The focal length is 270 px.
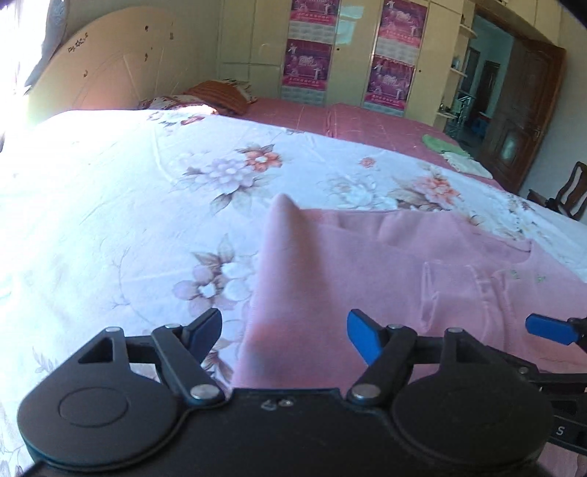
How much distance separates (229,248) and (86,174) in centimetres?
25.8

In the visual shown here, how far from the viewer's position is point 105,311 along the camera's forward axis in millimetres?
177

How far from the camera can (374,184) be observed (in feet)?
1.200

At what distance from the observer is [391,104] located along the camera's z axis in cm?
210.6

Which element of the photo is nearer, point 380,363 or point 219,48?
point 380,363

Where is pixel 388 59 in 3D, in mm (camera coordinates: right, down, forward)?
(873, -1641, 1823)

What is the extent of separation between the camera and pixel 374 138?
1228 millimetres

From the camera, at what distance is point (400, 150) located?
46.15 inches

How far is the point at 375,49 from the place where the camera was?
178.1 centimetres

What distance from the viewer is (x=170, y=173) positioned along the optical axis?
0.324 meters

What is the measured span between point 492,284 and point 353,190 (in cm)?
21.0

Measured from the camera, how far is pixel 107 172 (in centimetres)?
30.9

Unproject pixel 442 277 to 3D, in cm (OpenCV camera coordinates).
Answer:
(15.6, 2.8, 24.3)

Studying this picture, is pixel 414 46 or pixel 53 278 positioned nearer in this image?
pixel 53 278

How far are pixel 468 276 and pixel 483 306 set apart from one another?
43 millimetres

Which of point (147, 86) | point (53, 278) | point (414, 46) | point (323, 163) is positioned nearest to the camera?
point (53, 278)

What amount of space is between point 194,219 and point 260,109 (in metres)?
1.551

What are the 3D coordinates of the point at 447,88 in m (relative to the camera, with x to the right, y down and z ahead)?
(1.659, -1.665, 2.117)

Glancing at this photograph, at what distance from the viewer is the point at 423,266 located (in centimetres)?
25.2

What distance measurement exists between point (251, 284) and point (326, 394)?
6.55 inches

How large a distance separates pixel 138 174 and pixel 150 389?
331 millimetres

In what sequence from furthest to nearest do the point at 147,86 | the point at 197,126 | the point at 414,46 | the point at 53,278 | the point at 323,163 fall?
the point at 414,46, the point at 147,86, the point at 197,126, the point at 323,163, the point at 53,278

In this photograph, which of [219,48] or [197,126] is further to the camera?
[219,48]
